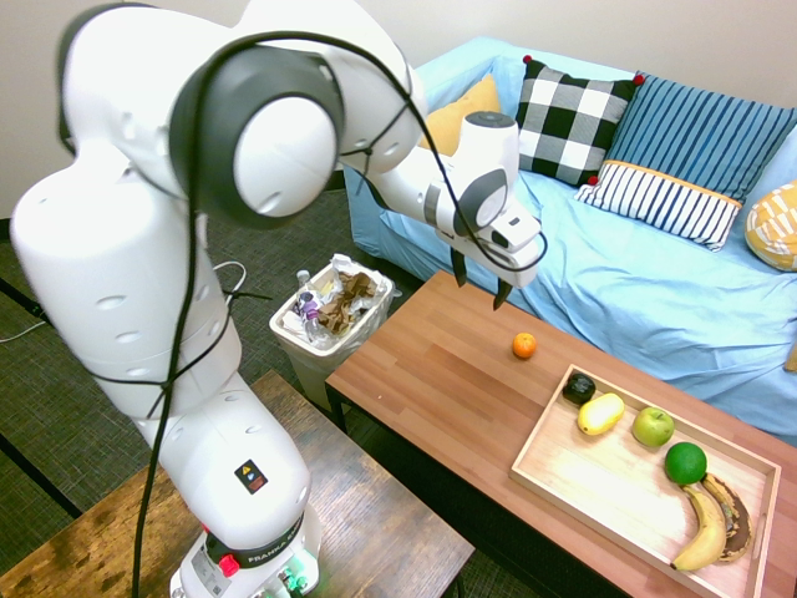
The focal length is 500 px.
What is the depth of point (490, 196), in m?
0.663
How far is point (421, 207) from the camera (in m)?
0.686
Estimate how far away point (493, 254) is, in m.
0.815
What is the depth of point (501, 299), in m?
0.879
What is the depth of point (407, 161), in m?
0.692
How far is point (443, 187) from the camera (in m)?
0.656
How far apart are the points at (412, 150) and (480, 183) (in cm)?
18.2
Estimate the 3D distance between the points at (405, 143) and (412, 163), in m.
0.218
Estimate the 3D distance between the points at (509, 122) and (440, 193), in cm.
14.3
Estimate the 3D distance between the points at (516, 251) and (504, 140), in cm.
17.1
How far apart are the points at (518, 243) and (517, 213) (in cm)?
5.4
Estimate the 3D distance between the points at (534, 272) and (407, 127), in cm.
41.5
